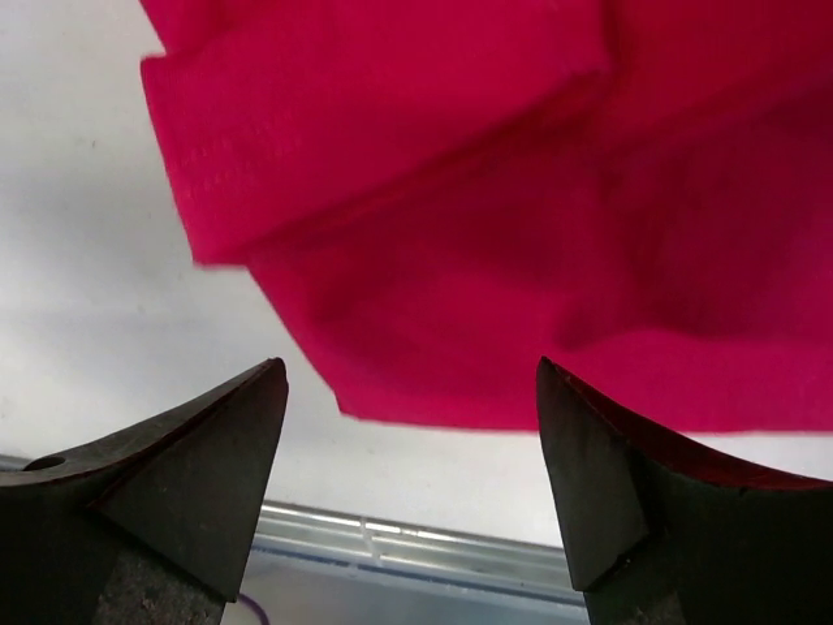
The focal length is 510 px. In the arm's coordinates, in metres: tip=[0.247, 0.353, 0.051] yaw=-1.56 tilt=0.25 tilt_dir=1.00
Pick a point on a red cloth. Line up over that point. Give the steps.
Red cloth: pixel (594, 202)
Going straight down, the gripper lands at: (428, 314)
Error right in the picture ≈ 0.044 m
Error up in the picture ≈ 0.045 m
Picture right, in the arm's axes = (cos(yaw), sin(yaw)) = (cos(-1.56), sin(-1.56)) = (0.011, -1.000)
Picture up, in the arm's axes = (-sin(yaw), cos(yaw)) = (1.000, 0.011)
Move = error right × picture right + error up × picture up = 0.044 × (0.011, -1.000) + 0.045 × (1.000, 0.011) = (0.045, -0.044) m
Goal = tip + move = (0.247, 0.353) + (0.045, -0.044) = (0.292, 0.309) m
Distance to move = √(0.045² + (-0.044)²) = 0.063 m
Lined up before moving (within 0.02 m)? 0.063 ≥ 0.02, so no
